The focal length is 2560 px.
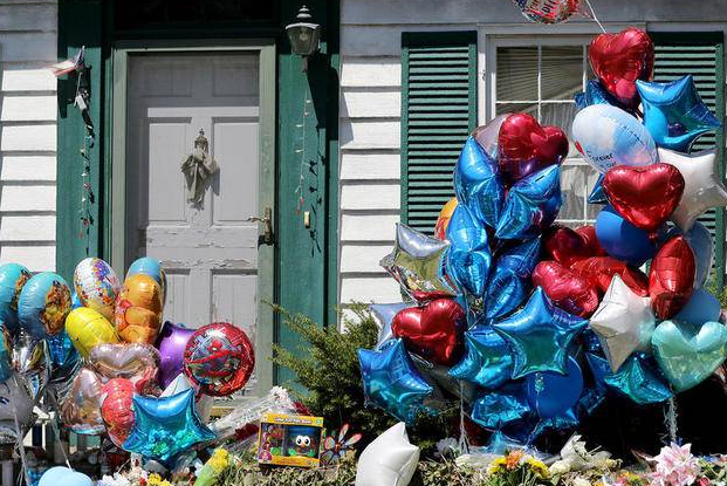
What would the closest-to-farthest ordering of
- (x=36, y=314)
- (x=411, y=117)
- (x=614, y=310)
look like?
(x=614, y=310)
(x=36, y=314)
(x=411, y=117)

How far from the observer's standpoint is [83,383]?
530 inches

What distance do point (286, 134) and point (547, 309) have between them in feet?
17.1

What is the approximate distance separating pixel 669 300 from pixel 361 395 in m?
2.48

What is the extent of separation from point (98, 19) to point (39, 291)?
12.2 ft

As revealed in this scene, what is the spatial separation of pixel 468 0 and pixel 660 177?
5.13m

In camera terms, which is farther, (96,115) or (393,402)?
(96,115)

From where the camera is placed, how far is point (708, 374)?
38.9ft

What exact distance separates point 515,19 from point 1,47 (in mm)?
3469

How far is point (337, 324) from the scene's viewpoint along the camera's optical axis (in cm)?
1637

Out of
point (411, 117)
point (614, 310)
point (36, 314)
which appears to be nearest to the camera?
point (614, 310)

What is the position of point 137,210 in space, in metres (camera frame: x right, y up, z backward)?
(-1.52, 0.22, -17.14)

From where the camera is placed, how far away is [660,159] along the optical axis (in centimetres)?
1203

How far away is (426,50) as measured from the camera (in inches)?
647

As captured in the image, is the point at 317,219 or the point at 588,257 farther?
the point at 317,219

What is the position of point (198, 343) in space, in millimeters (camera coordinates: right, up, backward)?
(-857, -523, -13267)

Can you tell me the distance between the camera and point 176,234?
16969 millimetres

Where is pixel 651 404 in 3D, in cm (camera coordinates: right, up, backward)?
(144, -81, -1277)

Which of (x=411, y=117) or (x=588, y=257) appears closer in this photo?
(x=588, y=257)

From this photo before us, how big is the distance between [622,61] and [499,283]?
125 centimetres

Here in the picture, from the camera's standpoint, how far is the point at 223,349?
13.2 meters

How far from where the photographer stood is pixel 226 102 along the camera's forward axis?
55.9ft

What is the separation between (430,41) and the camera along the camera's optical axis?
16.4 meters
